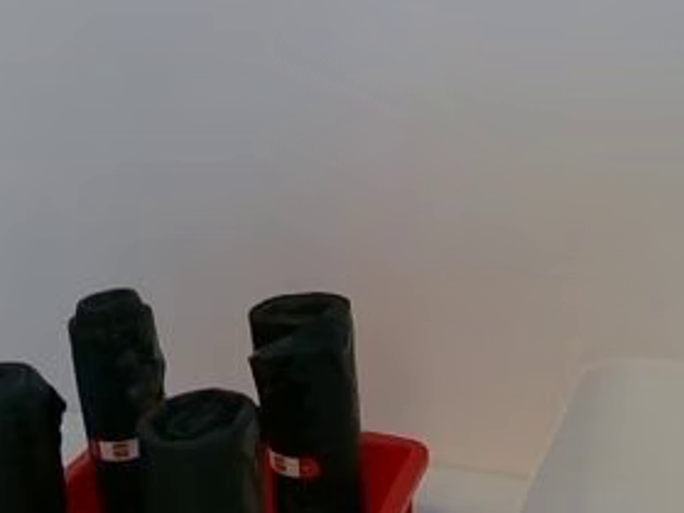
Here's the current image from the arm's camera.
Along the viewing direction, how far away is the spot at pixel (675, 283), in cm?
It's 52.8 centimetres away.
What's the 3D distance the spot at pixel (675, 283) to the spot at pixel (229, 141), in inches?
~10.8 inches
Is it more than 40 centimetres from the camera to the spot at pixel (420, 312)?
Yes
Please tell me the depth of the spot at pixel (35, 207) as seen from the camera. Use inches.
25.9 inches, roughly.
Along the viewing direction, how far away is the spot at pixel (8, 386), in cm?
Its depth is about 37.3 centimetres.
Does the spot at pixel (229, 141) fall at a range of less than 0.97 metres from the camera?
Yes
